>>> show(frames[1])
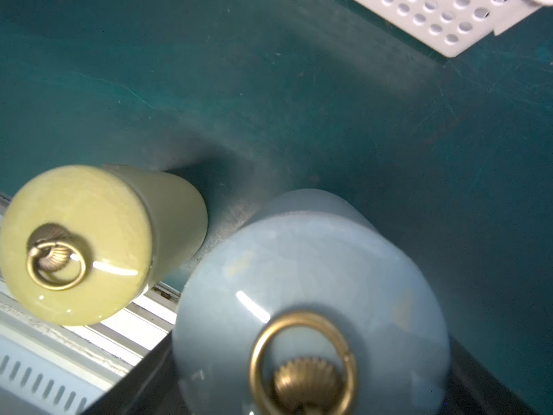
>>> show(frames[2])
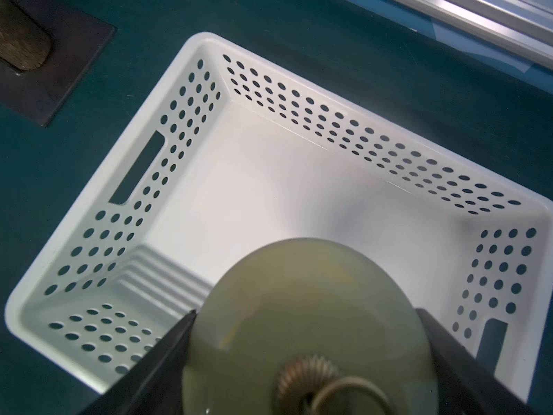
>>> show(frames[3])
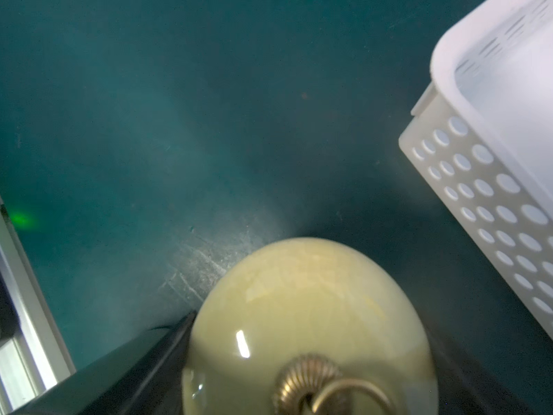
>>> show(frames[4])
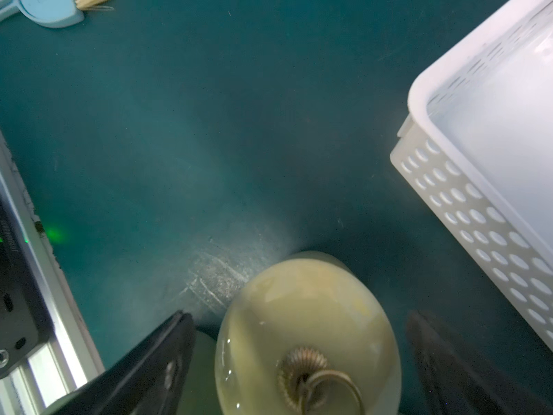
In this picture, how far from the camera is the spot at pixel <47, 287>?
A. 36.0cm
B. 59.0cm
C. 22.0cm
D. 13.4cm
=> C
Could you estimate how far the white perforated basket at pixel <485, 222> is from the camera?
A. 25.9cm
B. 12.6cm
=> B
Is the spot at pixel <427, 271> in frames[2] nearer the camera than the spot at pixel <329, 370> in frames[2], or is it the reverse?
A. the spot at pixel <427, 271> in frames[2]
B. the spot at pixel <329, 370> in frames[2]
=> B
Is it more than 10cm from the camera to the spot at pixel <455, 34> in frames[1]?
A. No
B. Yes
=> B
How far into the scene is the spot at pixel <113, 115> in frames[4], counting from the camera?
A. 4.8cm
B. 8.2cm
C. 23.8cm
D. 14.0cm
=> C
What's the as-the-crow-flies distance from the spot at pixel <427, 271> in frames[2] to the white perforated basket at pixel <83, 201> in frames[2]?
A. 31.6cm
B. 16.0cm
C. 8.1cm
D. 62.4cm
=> A
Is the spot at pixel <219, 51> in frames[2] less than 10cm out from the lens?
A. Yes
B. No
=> B
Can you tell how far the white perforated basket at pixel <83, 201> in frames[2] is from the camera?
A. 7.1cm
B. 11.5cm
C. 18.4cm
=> C
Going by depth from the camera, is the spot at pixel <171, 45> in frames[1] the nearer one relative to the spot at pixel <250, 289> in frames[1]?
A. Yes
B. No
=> B
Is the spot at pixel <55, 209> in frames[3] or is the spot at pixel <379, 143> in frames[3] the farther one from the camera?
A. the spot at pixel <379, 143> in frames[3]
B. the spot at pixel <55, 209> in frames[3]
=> B
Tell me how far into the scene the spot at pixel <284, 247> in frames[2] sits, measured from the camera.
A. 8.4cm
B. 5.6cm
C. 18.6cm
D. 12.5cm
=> A
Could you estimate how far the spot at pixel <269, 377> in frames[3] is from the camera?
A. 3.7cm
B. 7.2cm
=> B
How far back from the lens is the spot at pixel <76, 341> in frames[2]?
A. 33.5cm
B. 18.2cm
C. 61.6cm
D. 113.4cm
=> B
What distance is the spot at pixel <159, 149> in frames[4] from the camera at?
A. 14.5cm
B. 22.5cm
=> B
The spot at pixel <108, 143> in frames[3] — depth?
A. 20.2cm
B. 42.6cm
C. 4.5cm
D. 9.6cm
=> A
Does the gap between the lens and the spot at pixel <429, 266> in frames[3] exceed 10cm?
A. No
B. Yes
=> B
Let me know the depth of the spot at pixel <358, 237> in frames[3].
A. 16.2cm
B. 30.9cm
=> A
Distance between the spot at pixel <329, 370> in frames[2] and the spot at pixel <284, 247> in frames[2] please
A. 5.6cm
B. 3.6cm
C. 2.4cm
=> B
